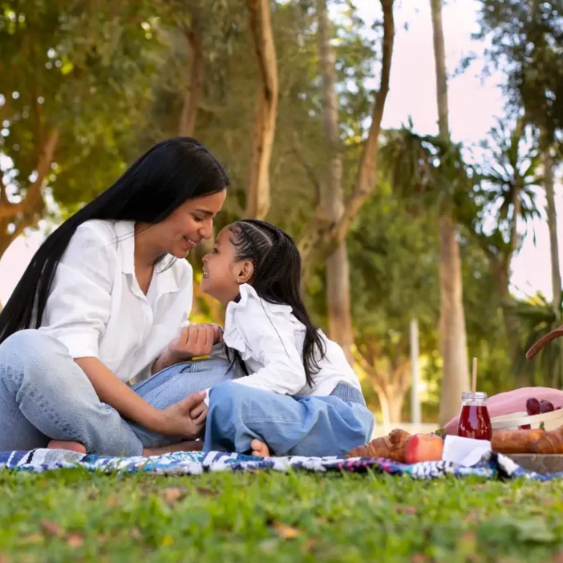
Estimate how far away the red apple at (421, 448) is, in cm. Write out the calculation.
Endpoints: (405, 449), (443, 449)
True span: about 14.4 cm
Apparent span = 443 - 405 = 38 px
Focal length: about 980 px
Distance = focal length * true span / apparent span = 980 * 14.4 / 38 = 371.4 cm
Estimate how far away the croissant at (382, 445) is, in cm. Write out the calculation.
Endpoints: (346, 454), (405, 460)
True span: about 23.0 cm
Apparent span = sqrt((405 - 346)^2 + (460 - 454)^2) = 59 px
Distance = focal length * true span / apparent span = 980 * 23.0 / 59 = 382.0 cm
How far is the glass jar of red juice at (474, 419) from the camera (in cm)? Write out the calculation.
Endpoints: (475, 391), (475, 439)
True span: about 18.9 cm
Apparent span = 439 - 391 = 48 px
Distance = focal length * true span / apparent span = 980 * 18.9 / 48 = 385.9 cm
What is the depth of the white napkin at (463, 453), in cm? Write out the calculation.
Endpoints: (443, 445), (490, 452)
True span: about 17.7 cm
Apparent span = sqrt((490 - 443)^2 + (452 - 445)^2) = 48 px
Distance = focal length * true span / apparent span = 980 * 17.7 / 48 = 361.4 cm
